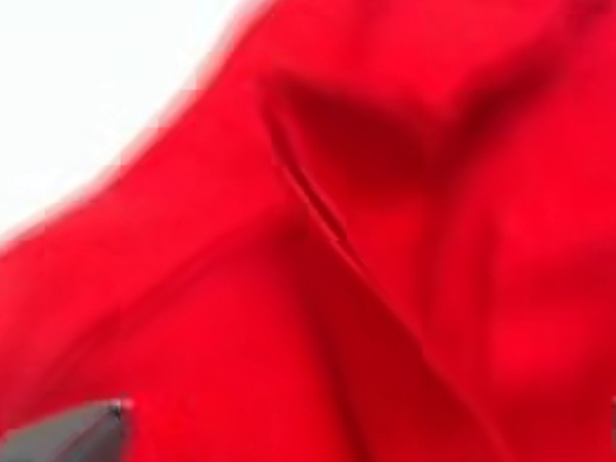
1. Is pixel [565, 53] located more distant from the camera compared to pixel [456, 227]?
Yes
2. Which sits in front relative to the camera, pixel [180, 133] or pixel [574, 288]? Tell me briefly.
Pixel [574, 288], I think.
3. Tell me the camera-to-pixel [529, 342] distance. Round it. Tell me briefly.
0.18 m from the camera.
